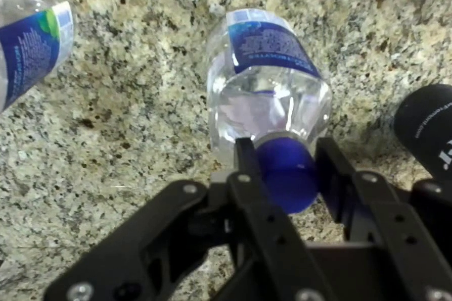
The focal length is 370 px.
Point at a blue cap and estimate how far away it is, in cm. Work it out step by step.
Pixel: (286, 163)
Edges: (280, 137), (298, 211)
Apparent size = √((298 - 280)² + (211 - 137)²) = 76 px
Actual size ≈ 3.4 cm
Distance from the camera = focal length × actual size / apparent size = 370 × 3.4 / 76 = 16.6 cm
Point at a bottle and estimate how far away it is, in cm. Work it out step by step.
Pixel: (269, 90)
Edges: (209, 111), (329, 110)
Apparent size = √((329 - 209)² + (111 - 110)²) = 120 px
Actual size ≈ 6.4 cm
Distance from the camera = focal length × actual size / apparent size = 370 × 6.4 / 120 = 19.7 cm
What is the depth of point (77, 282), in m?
0.082
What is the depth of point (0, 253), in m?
0.422
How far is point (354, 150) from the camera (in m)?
0.375
